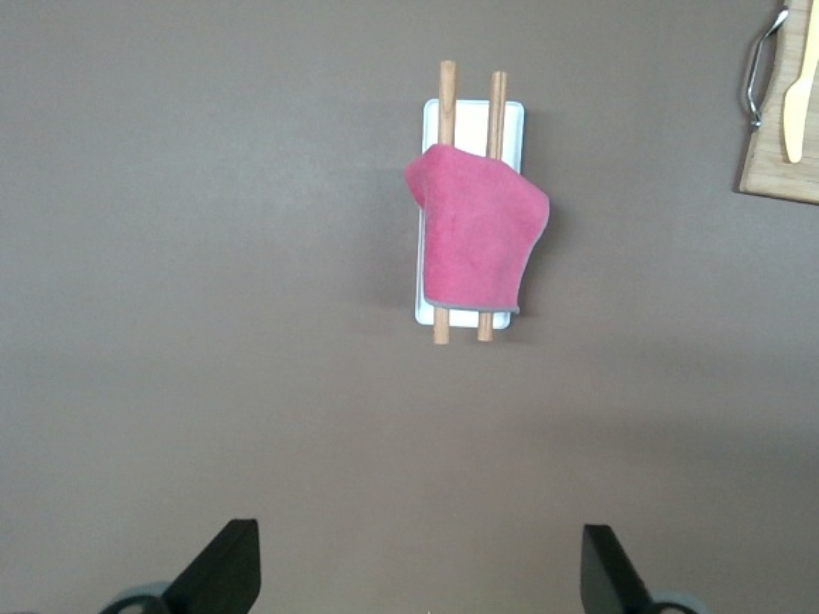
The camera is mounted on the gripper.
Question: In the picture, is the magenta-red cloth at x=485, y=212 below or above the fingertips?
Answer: above

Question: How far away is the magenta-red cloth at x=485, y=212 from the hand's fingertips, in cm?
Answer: about 36.8 cm

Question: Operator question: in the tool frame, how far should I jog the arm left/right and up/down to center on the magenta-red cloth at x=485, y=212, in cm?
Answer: right: 3.5 cm; up: 15.0 cm

